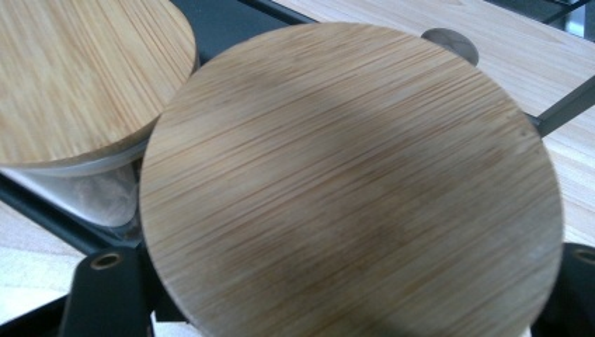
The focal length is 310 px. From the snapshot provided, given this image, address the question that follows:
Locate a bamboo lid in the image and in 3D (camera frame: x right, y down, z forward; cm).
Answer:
(76, 69), at (-5.7, -2.6, 7.8)

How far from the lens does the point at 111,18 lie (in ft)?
0.289

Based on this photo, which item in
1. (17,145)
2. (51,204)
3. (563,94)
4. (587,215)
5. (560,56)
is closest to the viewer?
(17,145)

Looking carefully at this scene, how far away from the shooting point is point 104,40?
8.4 cm

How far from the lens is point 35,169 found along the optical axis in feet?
0.222

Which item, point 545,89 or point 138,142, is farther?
point 545,89

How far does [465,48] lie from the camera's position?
0.840ft

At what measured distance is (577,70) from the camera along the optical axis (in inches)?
10.02

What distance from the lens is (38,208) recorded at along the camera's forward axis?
13.9cm

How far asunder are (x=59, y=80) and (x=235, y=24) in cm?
16.4

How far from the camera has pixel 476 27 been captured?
267 millimetres

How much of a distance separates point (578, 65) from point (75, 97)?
354mm

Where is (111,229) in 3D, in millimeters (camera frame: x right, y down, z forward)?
(-78, 26, 127)

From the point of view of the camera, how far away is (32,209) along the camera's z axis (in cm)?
13.8

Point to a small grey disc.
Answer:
(448,42)

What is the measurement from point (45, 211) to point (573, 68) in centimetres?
38.2

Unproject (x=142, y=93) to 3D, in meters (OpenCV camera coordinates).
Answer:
(-0.039, -0.019, 0.077)

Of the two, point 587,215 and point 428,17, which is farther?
point 428,17
